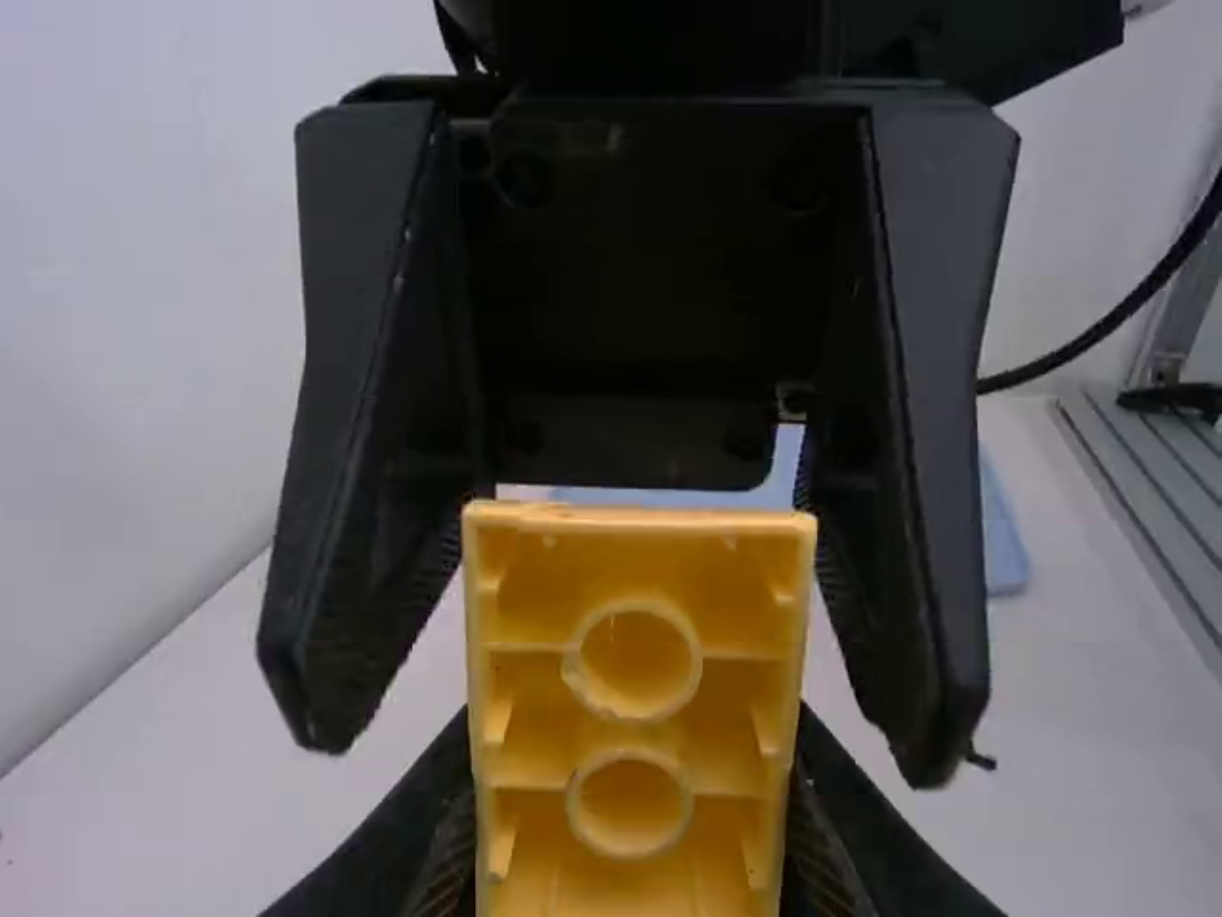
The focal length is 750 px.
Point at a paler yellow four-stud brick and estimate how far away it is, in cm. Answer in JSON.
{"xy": [638, 635], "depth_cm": 7.0}
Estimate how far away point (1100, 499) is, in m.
0.683
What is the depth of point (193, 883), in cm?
34.5
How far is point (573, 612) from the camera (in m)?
0.069
